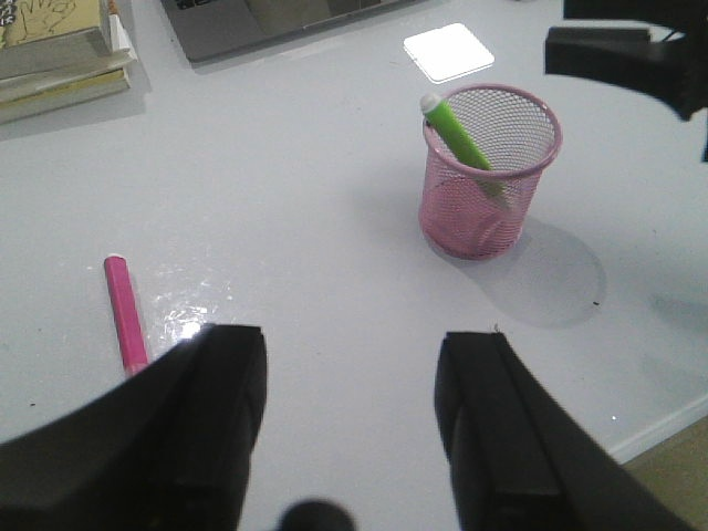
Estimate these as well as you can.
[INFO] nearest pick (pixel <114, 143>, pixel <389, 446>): pixel <389, 446>
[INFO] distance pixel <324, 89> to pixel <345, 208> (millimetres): 152
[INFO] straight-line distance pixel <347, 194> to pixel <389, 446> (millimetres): 206
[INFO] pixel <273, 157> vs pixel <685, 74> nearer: pixel <685, 74>
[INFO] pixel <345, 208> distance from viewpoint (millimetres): 445
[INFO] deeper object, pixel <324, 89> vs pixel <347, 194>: pixel <324, 89>
